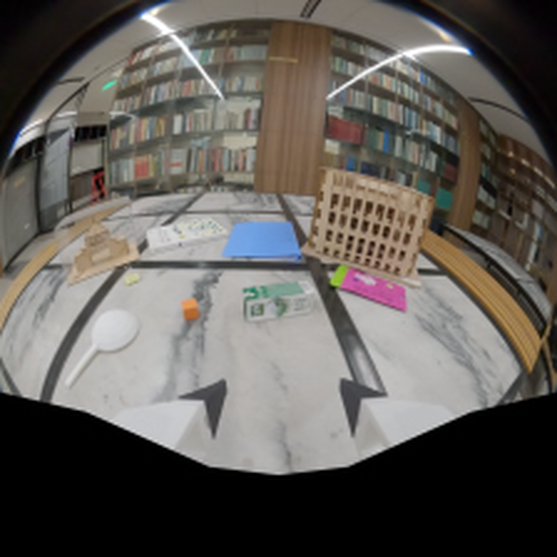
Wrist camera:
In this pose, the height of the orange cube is 1.1 in.
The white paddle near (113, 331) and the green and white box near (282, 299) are 12.9 in apart.
